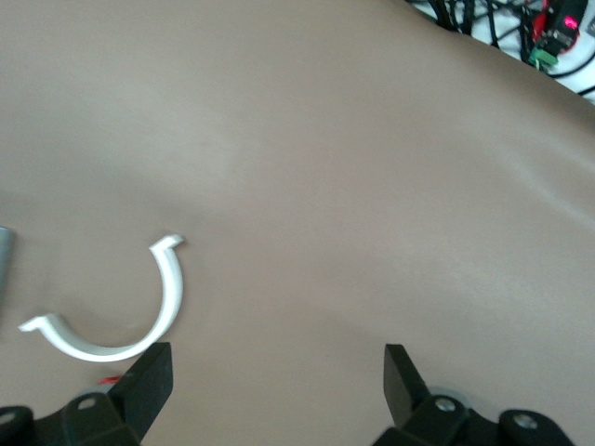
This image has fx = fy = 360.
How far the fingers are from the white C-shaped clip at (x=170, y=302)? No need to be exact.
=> approx. 26 cm
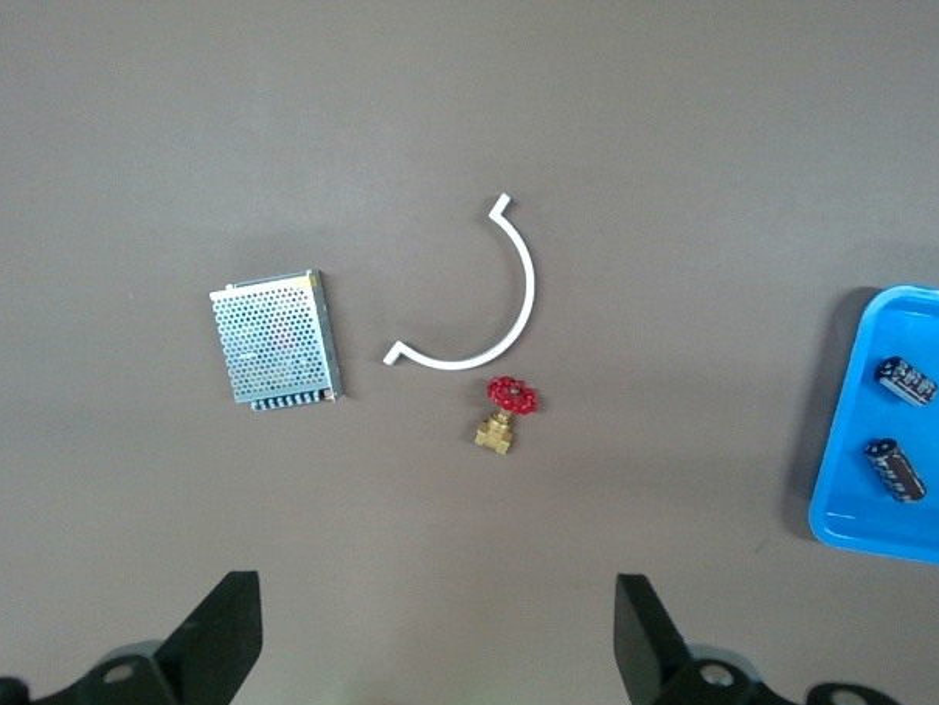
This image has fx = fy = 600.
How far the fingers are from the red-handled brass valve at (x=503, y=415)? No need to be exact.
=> approx. 44 cm
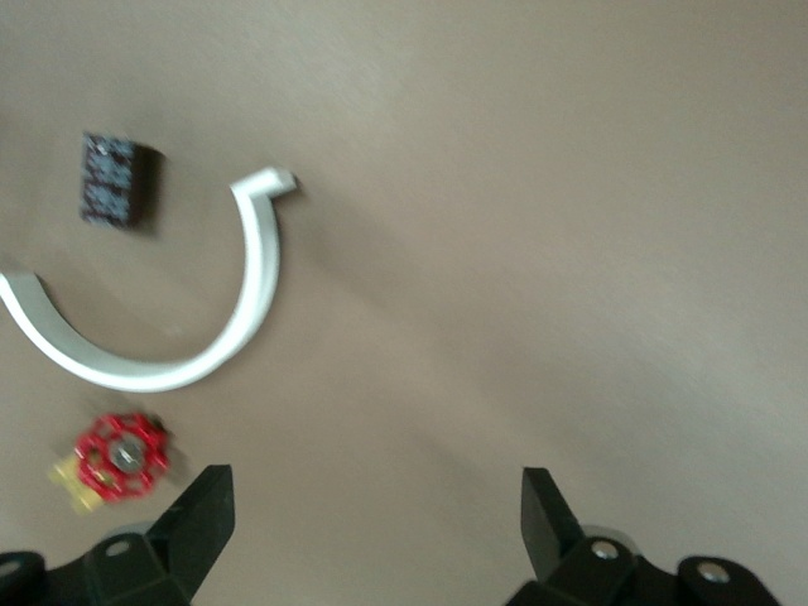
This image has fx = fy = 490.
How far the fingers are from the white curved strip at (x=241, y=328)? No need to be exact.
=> approx. 14 cm
